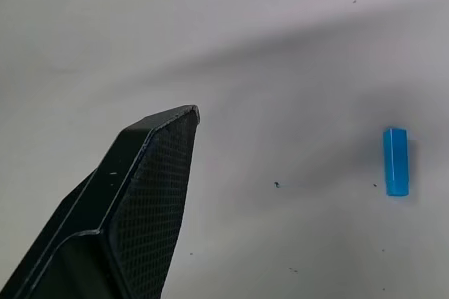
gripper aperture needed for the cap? 1.2 centimeters
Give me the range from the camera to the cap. 19.3 centimeters
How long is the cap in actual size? 3.5 centimeters
